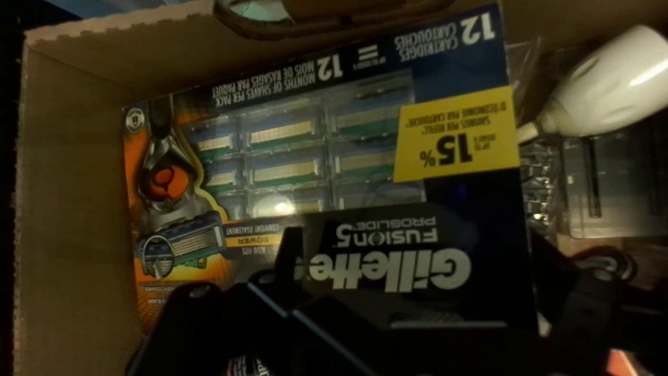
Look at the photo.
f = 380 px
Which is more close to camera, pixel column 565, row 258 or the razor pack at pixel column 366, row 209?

pixel column 565, row 258

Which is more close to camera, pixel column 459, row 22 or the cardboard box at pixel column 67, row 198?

pixel column 459, row 22

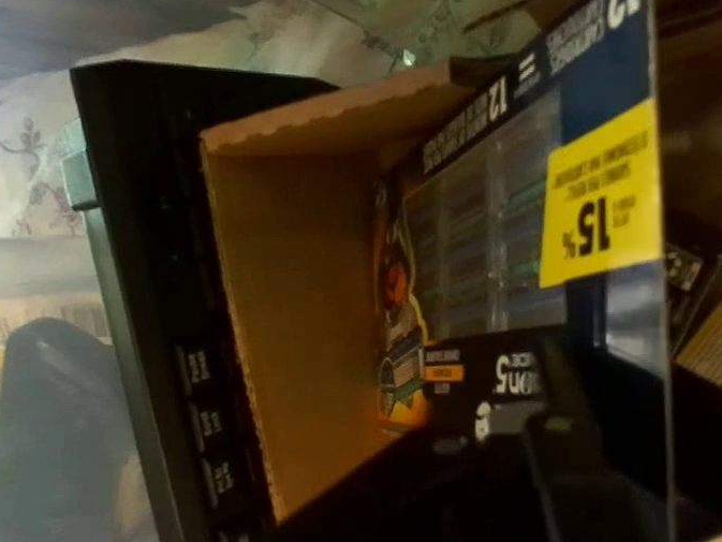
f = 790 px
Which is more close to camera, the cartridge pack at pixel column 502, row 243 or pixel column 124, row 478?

cartridge pack at pixel column 502, row 243

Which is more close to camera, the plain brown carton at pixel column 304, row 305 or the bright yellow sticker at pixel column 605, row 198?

bright yellow sticker

